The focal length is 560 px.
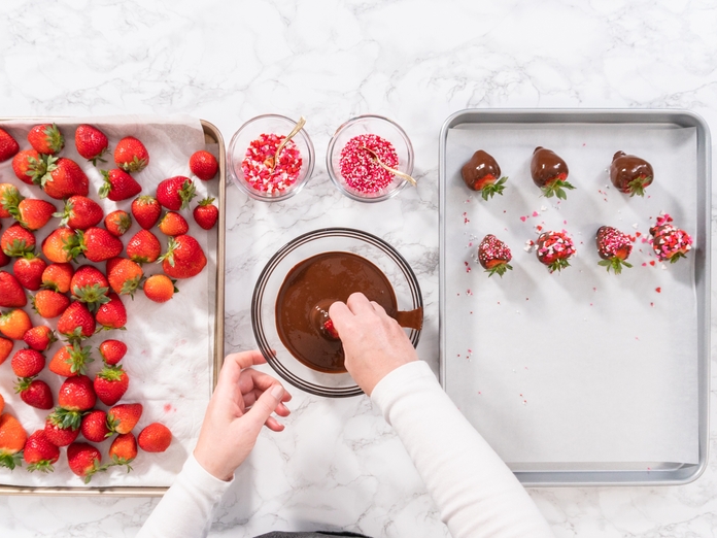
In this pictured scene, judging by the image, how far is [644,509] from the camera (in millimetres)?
1108

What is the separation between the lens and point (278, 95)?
103 cm

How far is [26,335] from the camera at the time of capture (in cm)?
92

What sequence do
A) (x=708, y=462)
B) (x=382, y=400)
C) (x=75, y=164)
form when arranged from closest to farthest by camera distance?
(x=382, y=400) < (x=75, y=164) < (x=708, y=462)

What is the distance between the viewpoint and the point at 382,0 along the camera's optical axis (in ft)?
3.43

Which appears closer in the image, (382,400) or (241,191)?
(382,400)

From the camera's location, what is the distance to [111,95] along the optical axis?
100 centimetres

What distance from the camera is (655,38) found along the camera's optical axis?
3.63 ft

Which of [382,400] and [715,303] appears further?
[715,303]

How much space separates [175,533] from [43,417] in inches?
14.5

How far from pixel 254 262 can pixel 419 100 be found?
1.41 feet

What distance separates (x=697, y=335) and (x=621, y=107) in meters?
0.44

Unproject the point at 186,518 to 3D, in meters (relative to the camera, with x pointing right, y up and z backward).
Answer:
(-0.24, -0.36, -0.77)

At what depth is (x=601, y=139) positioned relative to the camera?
104 cm

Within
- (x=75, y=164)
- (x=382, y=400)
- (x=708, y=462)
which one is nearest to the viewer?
(x=382, y=400)

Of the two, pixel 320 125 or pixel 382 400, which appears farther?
pixel 320 125

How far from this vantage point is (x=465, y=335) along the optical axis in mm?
1010

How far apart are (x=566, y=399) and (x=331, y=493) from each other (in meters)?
0.46

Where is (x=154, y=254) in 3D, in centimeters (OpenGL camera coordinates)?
(-35, 3, -93)

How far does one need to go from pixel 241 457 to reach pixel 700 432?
0.82 metres

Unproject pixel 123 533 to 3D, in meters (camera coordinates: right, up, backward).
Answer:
(-0.44, -0.50, -1.01)

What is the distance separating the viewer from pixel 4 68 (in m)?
0.99

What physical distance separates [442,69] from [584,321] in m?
0.53
